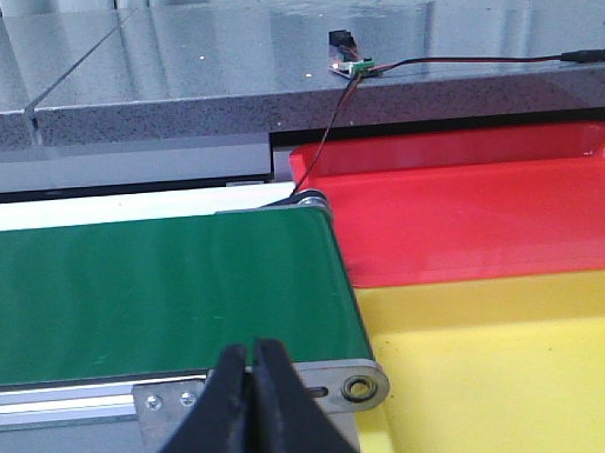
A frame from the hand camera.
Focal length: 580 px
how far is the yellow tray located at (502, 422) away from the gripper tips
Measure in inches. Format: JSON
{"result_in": 9.5}

